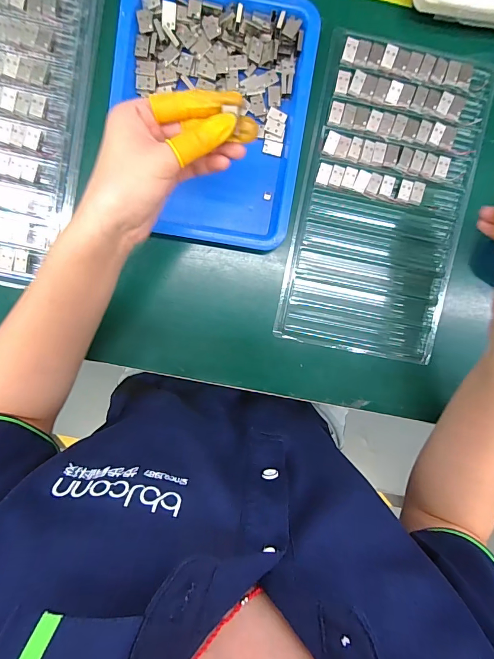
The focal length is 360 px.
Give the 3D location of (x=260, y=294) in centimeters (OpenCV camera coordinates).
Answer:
(1.4, -3.5, 37.3)

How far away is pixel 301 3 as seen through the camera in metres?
0.325

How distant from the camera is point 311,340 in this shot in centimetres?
37.6

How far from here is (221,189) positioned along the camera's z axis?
359 mm

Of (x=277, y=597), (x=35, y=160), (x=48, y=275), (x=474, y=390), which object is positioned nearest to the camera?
(x=277, y=597)

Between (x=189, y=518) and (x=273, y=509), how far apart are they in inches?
1.91

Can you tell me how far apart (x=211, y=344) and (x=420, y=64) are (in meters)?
0.334

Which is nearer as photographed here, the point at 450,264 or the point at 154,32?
the point at 154,32

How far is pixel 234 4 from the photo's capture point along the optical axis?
1.058 ft

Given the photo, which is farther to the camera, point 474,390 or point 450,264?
point 450,264

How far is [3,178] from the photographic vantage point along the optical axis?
1.126 feet

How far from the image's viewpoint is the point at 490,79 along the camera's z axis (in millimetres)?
351

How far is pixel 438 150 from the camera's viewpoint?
354 millimetres

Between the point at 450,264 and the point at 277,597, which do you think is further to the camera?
the point at 450,264

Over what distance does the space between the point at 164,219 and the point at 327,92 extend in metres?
0.197

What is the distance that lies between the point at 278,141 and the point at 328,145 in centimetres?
4.8

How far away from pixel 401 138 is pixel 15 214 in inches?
14.69

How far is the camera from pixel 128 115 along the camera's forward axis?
248mm

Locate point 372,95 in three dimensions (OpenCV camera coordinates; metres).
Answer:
(0.120, -0.221, 0.348)

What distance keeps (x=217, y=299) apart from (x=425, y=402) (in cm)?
24.7

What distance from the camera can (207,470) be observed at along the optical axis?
0.766ft

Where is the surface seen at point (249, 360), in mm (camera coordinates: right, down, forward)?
(3, 32, 378)

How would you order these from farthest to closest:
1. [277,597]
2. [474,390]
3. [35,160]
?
[35,160], [474,390], [277,597]
